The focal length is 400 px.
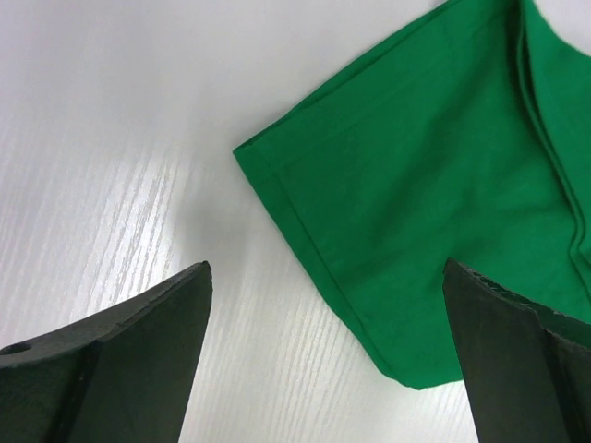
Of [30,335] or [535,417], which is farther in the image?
[30,335]

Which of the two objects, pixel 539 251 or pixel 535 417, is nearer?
pixel 535 417

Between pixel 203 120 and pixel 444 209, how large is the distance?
0.134 m

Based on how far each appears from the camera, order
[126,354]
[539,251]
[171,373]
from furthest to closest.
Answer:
1. [539,251]
2. [171,373]
3. [126,354]

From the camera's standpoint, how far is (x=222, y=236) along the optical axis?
205 millimetres

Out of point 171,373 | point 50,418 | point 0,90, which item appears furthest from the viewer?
point 0,90

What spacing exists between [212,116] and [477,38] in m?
0.150

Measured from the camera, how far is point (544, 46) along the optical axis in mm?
206

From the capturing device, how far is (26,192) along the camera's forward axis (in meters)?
0.191

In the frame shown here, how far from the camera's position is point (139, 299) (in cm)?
11.0

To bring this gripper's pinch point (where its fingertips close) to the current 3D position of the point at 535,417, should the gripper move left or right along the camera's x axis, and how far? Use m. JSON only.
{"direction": "right", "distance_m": 0.038}

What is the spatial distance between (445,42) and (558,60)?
0.215 ft

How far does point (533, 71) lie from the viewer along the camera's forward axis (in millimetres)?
198

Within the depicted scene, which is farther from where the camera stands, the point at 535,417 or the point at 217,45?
the point at 217,45

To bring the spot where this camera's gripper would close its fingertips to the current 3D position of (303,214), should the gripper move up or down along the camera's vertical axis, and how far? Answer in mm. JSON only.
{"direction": "up", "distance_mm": 23}

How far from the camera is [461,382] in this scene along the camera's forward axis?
234mm

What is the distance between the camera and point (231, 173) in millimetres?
203

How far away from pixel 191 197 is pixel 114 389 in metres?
0.126

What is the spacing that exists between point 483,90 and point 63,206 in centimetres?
21.9

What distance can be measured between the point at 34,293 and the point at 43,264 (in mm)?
14

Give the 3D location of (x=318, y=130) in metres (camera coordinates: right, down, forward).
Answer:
(0.012, -0.047, 0.206)

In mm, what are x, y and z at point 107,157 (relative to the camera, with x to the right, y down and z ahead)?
(-87, -30, 194)

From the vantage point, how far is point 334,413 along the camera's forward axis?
0.733ft

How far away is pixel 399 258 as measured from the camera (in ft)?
0.711

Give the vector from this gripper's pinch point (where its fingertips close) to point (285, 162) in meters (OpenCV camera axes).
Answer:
(-0.017, -0.049, 0.055)

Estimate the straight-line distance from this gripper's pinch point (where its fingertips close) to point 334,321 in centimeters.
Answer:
7.9

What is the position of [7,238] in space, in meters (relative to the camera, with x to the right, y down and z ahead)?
(-0.129, 0.008, 0.192)
